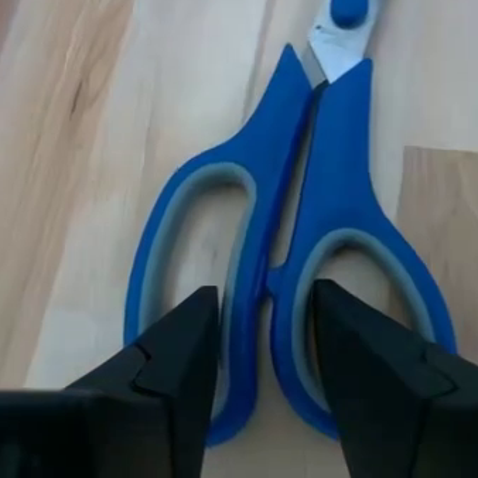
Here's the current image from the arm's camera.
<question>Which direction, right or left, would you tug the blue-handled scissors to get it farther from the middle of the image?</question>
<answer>right</answer>
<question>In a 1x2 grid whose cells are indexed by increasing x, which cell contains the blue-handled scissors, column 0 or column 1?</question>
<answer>column 1</answer>
